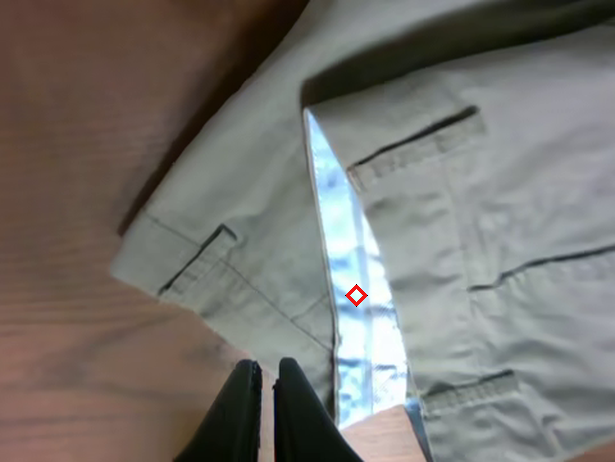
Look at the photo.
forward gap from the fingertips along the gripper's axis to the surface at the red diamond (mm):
101
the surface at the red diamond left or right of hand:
right
